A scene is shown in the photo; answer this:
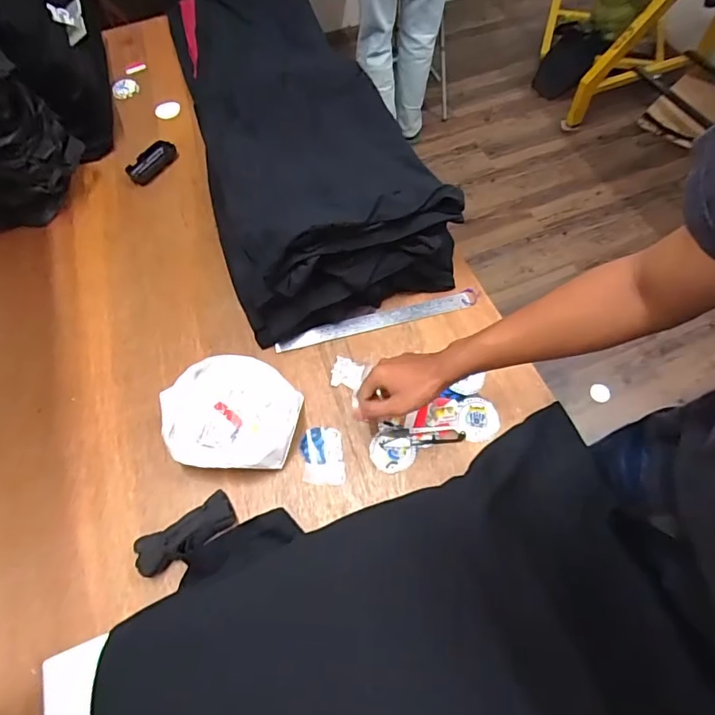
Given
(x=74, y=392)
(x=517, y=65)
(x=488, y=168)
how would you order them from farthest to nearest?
(x=517, y=65) > (x=488, y=168) > (x=74, y=392)

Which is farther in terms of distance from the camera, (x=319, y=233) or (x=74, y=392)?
(x=74, y=392)

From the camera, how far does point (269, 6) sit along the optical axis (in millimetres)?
1111

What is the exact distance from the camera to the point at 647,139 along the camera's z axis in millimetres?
2087

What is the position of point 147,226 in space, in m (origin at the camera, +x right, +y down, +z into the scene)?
(-0.399, -0.253, 0.909)

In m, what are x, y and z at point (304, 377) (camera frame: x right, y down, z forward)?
(-0.082, 0.029, 0.758)

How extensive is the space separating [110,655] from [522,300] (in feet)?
5.11

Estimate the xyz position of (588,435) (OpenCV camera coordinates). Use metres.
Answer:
(0.717, 0.236, 1.476)

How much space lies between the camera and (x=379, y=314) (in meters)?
0.79

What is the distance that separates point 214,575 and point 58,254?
2.133ft

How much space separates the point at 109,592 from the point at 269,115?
786mm

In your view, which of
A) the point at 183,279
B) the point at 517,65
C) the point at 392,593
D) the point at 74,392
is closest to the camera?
the point at 392,593

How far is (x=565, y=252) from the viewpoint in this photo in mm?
1804

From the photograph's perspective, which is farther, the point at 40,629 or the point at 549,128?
the point at 549,128

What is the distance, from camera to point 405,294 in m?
0.81

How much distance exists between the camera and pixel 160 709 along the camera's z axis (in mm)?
514

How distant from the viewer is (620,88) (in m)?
2.04

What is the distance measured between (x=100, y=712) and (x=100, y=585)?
17.9 centimetres

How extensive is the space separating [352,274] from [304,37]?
730 mm

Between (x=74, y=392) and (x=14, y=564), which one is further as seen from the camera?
(x=74, y=392)

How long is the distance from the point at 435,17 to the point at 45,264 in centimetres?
161.8

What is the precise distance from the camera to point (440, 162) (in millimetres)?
2014

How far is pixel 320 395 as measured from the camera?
2.454 feet
